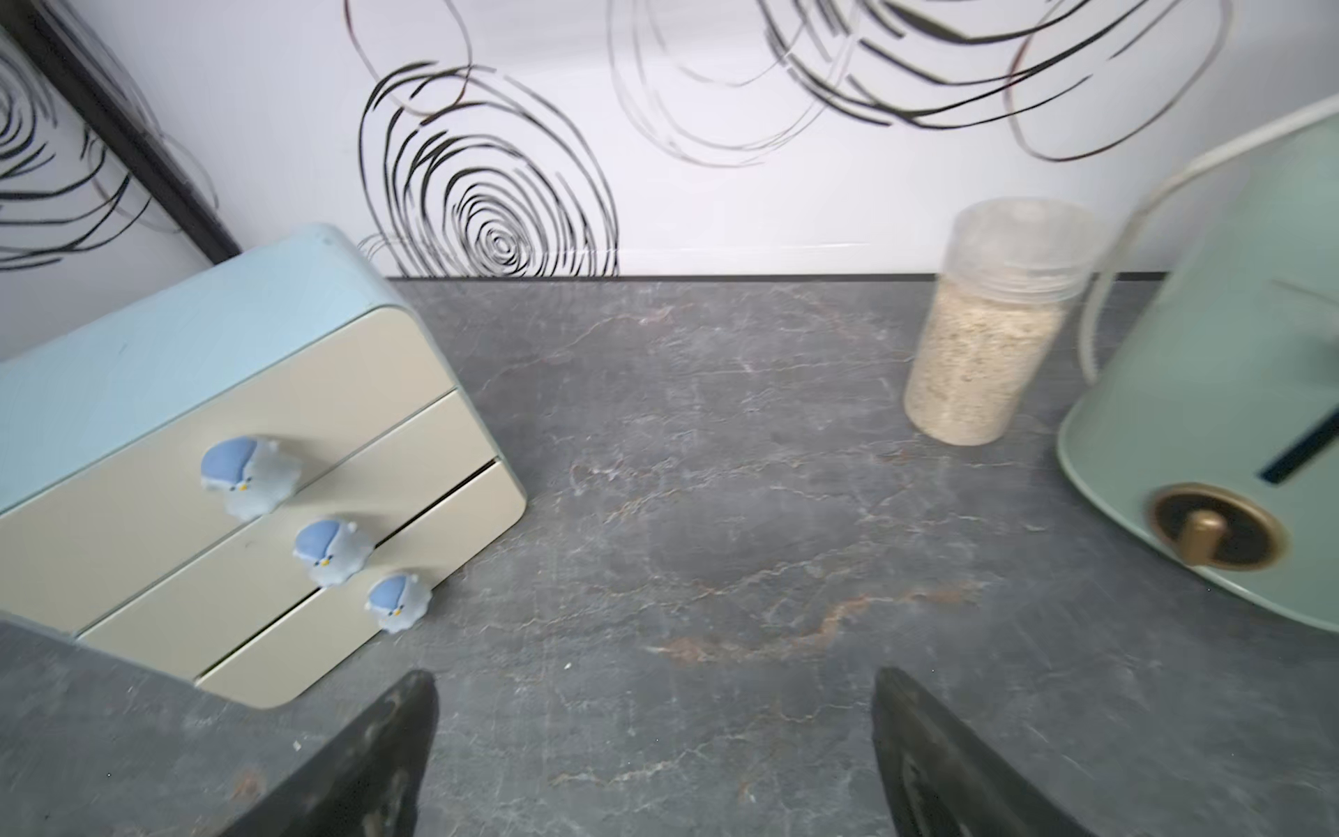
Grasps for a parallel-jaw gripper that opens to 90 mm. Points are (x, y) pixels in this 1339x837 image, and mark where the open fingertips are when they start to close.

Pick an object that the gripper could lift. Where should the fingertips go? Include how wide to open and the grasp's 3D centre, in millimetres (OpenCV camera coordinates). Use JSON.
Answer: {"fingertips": [[918, 266], [1110, 304]], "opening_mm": 87, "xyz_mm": [186, -66, 248]}

